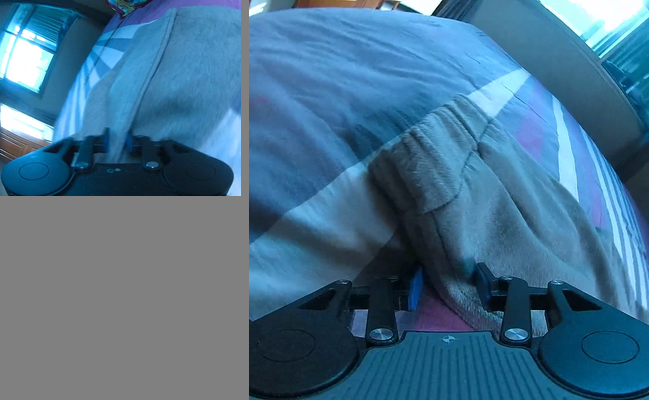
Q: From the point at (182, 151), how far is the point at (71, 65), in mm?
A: 1934 mm.
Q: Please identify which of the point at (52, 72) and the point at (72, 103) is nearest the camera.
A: The point at (72, 103).
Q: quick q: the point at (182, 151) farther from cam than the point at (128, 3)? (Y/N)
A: N.
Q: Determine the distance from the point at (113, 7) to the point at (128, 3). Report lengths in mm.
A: 177 mm.
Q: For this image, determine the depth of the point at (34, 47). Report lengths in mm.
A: 1645 mm.
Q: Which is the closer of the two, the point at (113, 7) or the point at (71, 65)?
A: The point at (113, 7).
